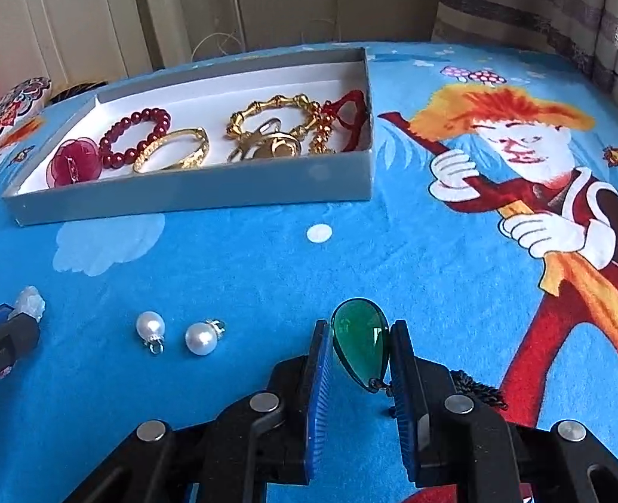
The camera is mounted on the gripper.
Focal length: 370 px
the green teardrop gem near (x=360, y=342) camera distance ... 4.6in
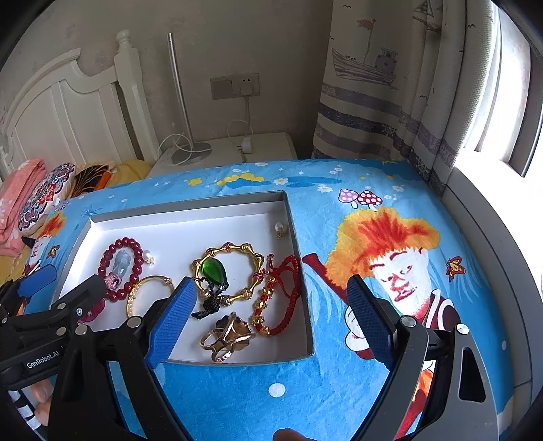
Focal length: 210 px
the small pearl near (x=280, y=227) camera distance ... 8.9in
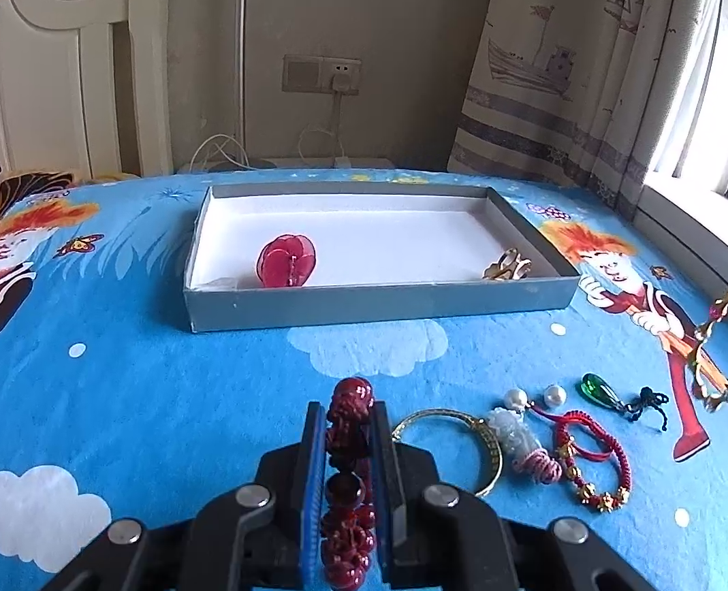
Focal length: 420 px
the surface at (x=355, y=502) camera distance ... 4.2in
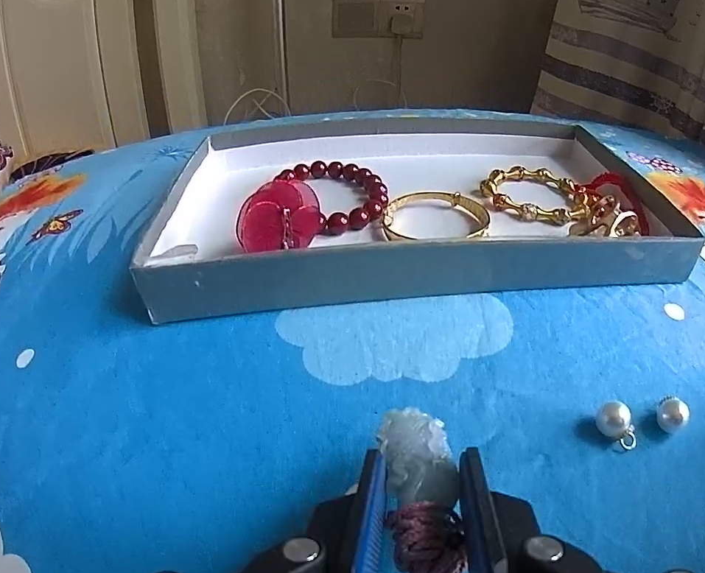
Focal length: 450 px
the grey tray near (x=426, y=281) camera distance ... 7.9in
